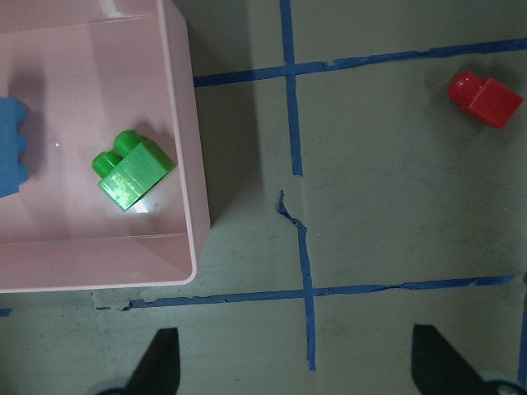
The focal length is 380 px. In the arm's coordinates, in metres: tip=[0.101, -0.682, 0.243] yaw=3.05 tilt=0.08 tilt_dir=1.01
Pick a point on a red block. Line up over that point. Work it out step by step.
Red block: at (489, 102)
Spot straight below the gripper: (285, 210)
Offset right in the picture ≈ 0.182 m
Offset up in the picture ≈ 0.104 m
Picture right, in the arm's axes = (cos(yaw), sin(yaw)) = (cos(3.05), sin(3.05)) = (-0.996, 0.091)
Picture up, in the arm's axes = (-sin(yaw), cos(yaw)) = (-0.091, -0.996)
Move = offset right × picture right + offset up × picture up = 0.182 × (-0.996, 0.091) + 0.104 × (-0.091, -0.996) = (-0.191, -0.087) m
Target = tip + move = (0.101, -0.682) + (-0.191, -0.087) = (-0.090, -0.769) m
Distance to move = √((-0.191)² + (-0.087)²) = 0.210 m
Lined up already (within 0.02 m)? 0.210 ≥ 0.02, so no
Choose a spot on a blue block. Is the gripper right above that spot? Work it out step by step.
Blue block: at (13, 173)
Spot straight below the gripper: (285, 210)
Offset right in the picture ≈ -0.267 m
Offset up in the picture ≈ 0.047 m
Picture right, in the arm's axes = (cos(yaw), sin(yaw)) = (cos(3.05), sin(3.05)) = (-0.996, 0.091)
Picture up, in the arm's axes = (-sin(yaw), cos(yaw)) = (-0.091, -0.996)
Move = offset right × picture right + offset up × picture up = -0.267 × (-0.996, 0.091) + 0.047 × (-0.091, -0.996) = (0.262, -0.071) m
Target = tip + move = (0.101, -0.682) + (0.262, -0.071) = (0.363, -0.753) m
Distance to move = √(0.262² + (-0.071)²) = 0.271 m
Lined up (within 0.02 m)? 0.271 ≥ 0.02, so no
